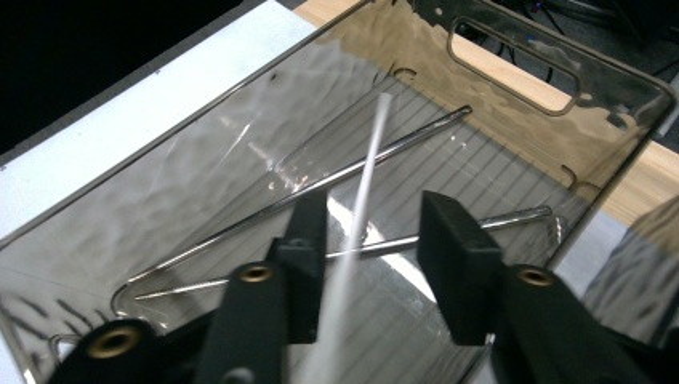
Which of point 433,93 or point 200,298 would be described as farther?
point 433,93

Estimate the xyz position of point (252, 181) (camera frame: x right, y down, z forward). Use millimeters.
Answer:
(-56, -7, 225)

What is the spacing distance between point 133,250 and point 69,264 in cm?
3.0

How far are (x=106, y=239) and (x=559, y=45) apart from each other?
248mm

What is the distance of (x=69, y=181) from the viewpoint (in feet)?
0.776

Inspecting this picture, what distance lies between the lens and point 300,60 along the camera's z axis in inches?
7.39

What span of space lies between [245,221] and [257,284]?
0.503ft

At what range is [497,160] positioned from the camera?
8.93 inches

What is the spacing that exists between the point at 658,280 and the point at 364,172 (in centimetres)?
15.0

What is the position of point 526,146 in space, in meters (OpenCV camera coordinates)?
(0.122, -0.030, 0.226)

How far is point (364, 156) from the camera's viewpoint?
0.767 feet

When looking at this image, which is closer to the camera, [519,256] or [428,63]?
[519,256]

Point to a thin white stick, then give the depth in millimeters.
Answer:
(365, 188), 222 millimeters

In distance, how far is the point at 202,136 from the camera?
0.173 metres

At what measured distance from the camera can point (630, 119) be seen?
172 mm

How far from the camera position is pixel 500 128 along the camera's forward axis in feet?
0.764

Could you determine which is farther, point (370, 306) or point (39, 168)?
point (39, 168)

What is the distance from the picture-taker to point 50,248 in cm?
14.9
